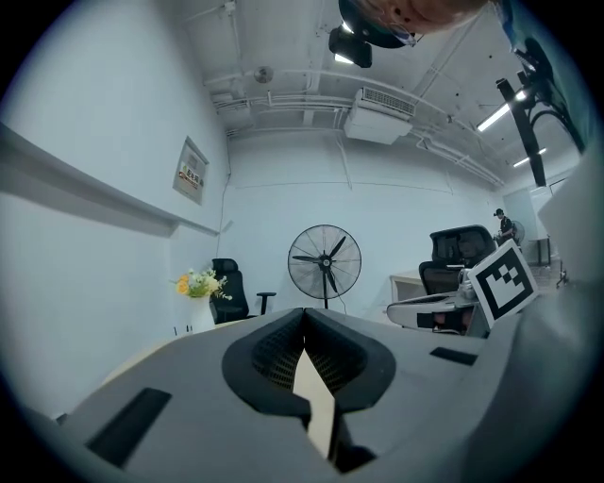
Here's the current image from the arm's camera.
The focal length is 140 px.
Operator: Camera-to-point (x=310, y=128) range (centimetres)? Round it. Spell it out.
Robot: two hundred centimetres
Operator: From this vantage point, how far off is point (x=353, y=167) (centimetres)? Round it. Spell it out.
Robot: two hundred eight centimetres
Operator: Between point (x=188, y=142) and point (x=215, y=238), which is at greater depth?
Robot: point (x=215, y=238)
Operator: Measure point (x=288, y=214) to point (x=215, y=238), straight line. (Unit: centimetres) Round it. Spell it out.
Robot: one hundred centimetres
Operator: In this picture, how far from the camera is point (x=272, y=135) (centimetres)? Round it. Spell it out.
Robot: two hundred six centimetres
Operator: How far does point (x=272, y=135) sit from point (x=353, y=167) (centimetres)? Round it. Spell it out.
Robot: one hundred forty-five centimetres
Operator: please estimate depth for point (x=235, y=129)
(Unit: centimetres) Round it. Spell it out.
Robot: one hundred eighty centimetres
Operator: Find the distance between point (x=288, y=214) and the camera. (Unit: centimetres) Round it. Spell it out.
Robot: one hundred ninety-one centimetres
